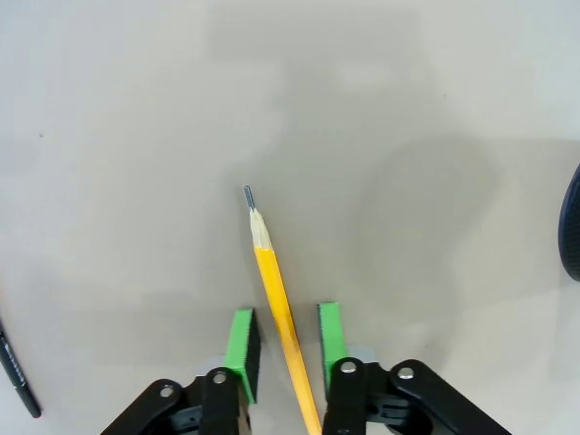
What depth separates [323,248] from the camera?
0.478 ft

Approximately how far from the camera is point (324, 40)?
11.9 cm

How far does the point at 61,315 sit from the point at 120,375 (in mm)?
47

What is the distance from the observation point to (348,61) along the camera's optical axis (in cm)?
12.2

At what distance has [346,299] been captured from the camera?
153 mm

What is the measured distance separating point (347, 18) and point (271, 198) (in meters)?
0.075

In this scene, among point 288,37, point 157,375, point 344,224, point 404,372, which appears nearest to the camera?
point 404,372

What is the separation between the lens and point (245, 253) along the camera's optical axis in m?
0.146

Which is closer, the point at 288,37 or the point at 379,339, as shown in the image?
the point at 288,37

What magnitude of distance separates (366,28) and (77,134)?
123mm

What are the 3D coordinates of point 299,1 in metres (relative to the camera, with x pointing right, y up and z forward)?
(0.004, 0.079, 0.115)

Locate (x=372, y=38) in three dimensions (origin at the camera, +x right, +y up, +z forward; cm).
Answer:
(3.0, 6.6, 11.9)

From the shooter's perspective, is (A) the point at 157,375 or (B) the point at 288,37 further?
(A) the point at 157,375

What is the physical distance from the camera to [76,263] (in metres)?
0.149

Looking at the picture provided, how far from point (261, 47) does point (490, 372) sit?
20.3 centimetres

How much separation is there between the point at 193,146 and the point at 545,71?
15.4cm

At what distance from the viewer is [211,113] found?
12.8 cm

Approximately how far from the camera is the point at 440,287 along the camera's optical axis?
0.498 feet

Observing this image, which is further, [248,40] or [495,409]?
[495,409]

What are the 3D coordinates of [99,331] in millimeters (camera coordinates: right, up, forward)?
(-99, -59, 161)

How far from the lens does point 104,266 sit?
0.149m

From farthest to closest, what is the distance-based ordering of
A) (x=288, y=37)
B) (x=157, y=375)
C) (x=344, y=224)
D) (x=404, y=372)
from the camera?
1. (x=157, y=375)
2. (x=344, y=224)
3. (x=288, y=37)
4. (x=404, y=372)

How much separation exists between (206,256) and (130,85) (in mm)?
77
